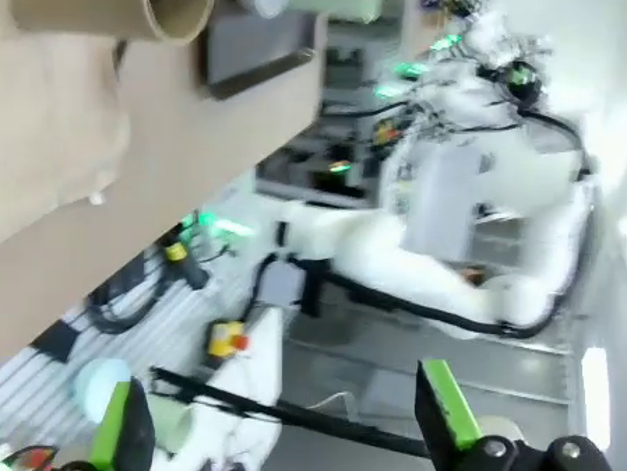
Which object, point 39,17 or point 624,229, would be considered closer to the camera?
point 39,17

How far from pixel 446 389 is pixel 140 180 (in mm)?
544

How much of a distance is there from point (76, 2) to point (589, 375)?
12.878 ft

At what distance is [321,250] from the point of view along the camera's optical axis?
1023 millimetres

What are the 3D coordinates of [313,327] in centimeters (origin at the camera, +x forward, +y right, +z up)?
(415.8, -0.1, -76.5)

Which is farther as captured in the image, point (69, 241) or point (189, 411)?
point (189, 411)

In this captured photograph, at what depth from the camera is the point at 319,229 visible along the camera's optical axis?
1030mm

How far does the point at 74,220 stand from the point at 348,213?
66.0 centimetres

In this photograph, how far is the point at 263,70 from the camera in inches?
31.56

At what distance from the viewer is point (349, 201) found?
9.214 feet

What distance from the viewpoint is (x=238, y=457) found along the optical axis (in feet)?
4.338

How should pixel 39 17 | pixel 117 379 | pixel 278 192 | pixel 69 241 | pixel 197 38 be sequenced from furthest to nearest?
pixel 278 192, pixel 117 379, pixel 197 38, pixel 69 241, pixel 39 17

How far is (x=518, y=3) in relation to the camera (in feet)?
12.943

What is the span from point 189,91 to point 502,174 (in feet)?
12.933

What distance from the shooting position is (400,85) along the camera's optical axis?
2536mm

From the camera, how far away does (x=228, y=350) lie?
1.177 m

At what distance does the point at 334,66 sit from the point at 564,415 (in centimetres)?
291.8

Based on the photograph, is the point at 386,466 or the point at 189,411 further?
the point at 386,466

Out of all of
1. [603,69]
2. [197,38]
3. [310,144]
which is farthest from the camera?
[603,69]

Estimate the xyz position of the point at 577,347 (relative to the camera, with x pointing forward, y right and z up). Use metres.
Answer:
(3.778, 2.195, -0.954)

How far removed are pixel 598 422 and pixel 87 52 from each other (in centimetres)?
357.9

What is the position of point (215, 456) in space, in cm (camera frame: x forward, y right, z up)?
(118.9, -24.8, -56.0)

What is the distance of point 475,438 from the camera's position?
0.342ft
